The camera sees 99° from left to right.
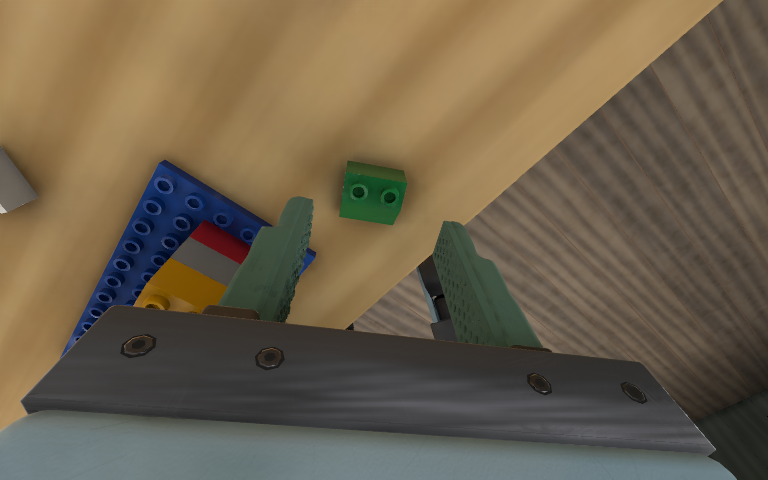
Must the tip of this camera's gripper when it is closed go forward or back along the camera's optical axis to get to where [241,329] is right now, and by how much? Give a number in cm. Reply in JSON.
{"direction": "back", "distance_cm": 9.2}

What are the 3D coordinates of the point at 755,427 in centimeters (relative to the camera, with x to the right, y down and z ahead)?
(174.2, 87.9, 155.2)

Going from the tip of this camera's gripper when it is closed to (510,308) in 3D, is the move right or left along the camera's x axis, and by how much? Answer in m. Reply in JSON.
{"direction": "right", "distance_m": 0.043}

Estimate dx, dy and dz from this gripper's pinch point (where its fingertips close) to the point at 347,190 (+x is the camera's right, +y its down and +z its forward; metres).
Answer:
(-0.015, -0.020, 0.016)

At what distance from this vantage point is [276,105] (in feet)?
0.539

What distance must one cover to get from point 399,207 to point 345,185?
30 millimetres

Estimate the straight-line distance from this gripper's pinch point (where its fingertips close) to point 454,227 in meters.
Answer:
0.035

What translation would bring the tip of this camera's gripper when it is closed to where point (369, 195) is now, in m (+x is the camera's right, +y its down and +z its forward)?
(-0.004, -0.018, 0.018)

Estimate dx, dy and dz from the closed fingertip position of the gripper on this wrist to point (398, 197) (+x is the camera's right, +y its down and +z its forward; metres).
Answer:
(0.011, -0.016, 0.015)

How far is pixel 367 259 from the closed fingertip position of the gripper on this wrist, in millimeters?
64

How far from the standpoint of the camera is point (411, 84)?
0.531 feet

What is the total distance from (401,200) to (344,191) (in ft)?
0.098

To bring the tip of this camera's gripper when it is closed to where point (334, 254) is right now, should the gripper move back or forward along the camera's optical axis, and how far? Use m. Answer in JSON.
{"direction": "forward", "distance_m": 0.058}

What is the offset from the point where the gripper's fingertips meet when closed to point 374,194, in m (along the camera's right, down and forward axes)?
(-0.001, -0.018, 0.018)

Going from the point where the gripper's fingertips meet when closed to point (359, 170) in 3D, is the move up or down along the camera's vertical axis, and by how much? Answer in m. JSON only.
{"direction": "up", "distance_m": 0.030}

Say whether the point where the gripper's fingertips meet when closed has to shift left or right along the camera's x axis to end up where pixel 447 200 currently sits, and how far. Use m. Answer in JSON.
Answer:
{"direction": "right", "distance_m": 0.041}

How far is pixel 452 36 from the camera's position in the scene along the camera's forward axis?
0.499 ft

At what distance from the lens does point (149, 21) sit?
145 millimetres

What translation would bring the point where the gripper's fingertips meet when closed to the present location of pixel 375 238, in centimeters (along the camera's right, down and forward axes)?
(-0.2, 0.4, 5.4)

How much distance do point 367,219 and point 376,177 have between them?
0.031m
